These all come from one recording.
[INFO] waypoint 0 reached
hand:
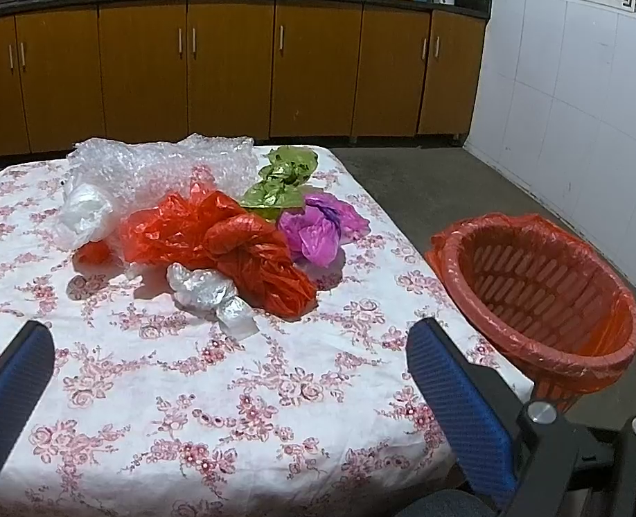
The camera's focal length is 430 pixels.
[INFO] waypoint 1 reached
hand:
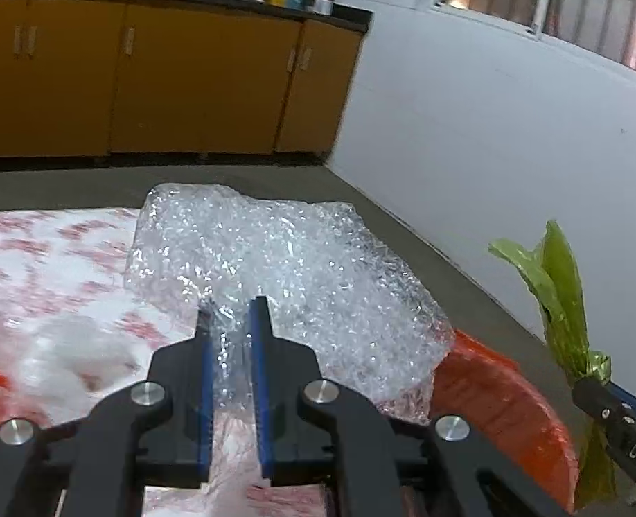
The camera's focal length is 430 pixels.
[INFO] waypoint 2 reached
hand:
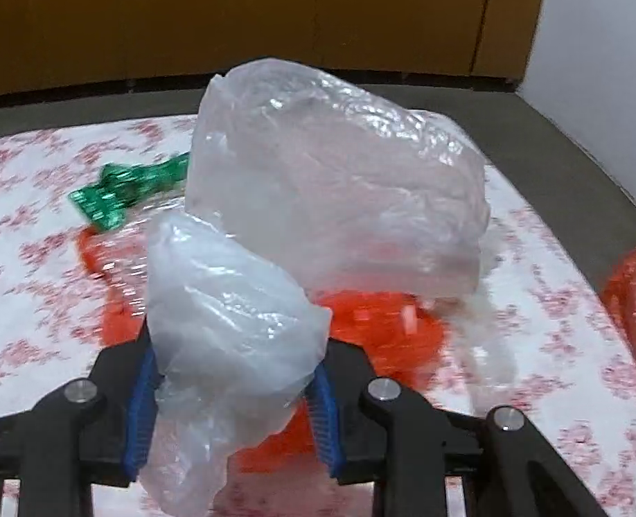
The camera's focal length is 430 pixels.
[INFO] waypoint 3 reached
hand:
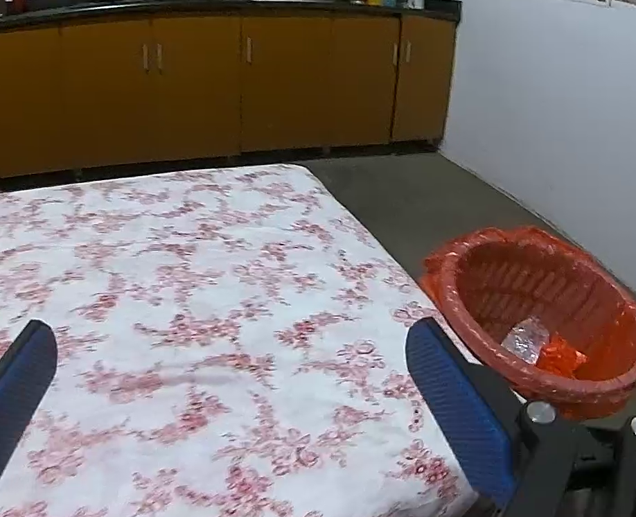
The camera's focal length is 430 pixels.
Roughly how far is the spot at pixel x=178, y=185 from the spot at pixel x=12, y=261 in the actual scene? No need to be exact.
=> 25 centimeters
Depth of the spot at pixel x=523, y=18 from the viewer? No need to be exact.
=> 155 centimeters
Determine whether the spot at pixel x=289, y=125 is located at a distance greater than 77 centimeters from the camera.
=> Yes
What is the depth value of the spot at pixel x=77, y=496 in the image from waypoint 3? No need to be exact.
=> 19 centimeters
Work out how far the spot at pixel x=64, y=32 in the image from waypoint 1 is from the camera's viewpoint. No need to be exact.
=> 115 centimeters
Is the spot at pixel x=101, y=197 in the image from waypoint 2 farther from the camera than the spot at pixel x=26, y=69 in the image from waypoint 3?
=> No
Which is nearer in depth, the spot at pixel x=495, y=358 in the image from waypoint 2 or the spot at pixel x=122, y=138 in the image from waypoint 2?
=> The spot at pixel x=495, y=358 in the image from waypoint 2
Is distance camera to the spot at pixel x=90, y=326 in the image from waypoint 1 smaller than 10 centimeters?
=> No
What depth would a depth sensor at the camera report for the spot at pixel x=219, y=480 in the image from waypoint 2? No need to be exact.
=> 10 centimeters
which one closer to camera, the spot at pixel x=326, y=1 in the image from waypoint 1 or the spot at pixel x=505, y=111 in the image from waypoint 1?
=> The spot at pixel x=505, y=111 in the image from waypoint 1
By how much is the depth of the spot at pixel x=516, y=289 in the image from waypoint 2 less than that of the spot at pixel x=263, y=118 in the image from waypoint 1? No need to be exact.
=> 156 centimeters
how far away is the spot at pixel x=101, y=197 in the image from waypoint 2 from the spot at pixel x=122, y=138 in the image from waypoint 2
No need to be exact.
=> 14 centimeters
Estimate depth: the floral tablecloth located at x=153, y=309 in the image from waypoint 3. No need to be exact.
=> 34 centimeters
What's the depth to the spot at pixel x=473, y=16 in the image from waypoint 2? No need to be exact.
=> 160 centimeters
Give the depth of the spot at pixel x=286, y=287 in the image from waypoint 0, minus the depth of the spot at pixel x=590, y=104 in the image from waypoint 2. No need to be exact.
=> -118 centimeters
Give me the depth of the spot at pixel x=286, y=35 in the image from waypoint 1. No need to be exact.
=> 168 centimeters
